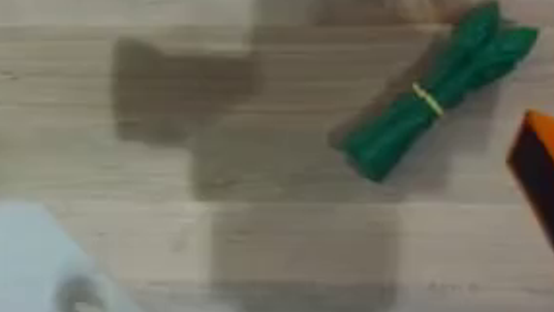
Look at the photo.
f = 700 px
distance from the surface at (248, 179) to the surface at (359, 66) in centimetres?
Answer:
about 8.0 cm
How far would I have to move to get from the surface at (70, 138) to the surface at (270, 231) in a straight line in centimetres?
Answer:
about 11.5 cm
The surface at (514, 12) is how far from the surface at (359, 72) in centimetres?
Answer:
about 8.1 cm
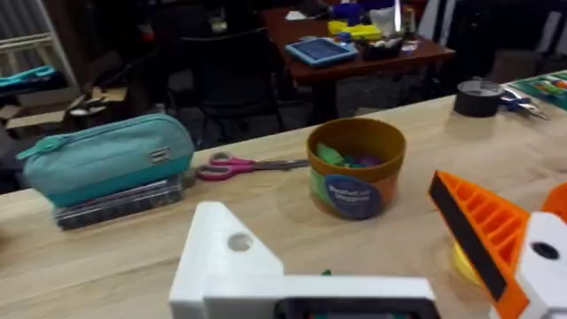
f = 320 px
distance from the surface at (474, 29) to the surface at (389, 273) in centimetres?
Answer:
about 226.2 cm
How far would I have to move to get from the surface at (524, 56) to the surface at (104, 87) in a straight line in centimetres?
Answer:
about 329.5 cm
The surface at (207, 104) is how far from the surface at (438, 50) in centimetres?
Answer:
about 122.9 cm
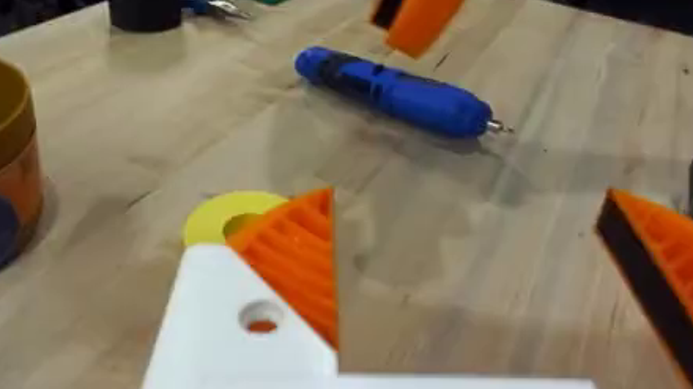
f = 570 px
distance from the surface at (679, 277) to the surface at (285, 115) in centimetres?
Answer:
about 42.4 cm
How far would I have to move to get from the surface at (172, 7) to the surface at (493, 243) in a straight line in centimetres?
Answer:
about 47.5 cm
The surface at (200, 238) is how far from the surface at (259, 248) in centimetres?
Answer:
about 23.3 cm
